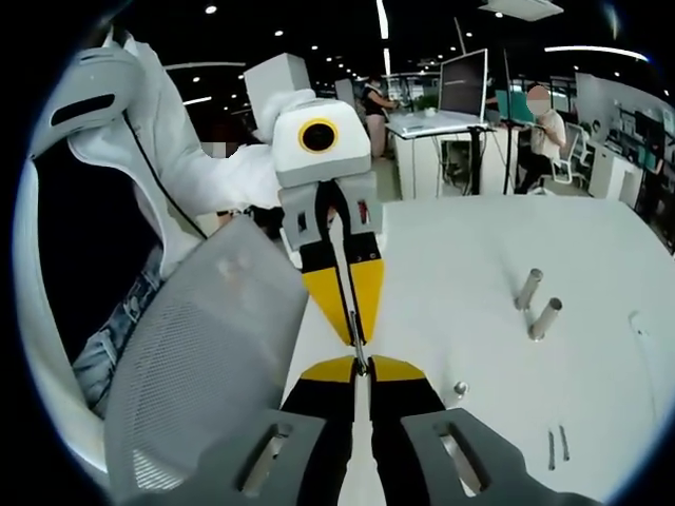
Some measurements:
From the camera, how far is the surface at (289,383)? 23.9 cm
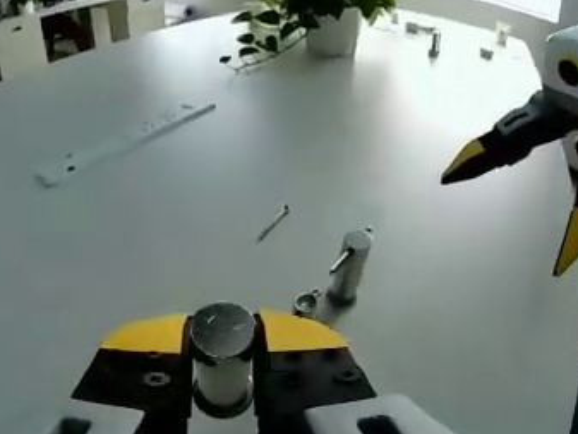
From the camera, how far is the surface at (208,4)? 296.5 cm
